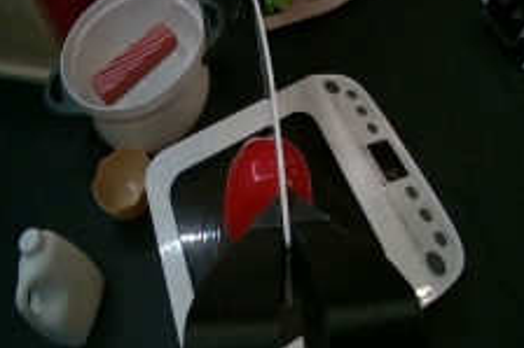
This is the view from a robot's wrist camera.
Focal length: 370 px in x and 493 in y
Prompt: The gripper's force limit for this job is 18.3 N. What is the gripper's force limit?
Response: 18.3 N

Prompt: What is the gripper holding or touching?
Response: Apparently the shiny red object

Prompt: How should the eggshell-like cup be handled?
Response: Gently, with a light grip

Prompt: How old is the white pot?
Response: I can't tell its age from a photo.

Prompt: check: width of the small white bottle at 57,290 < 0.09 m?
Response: yes

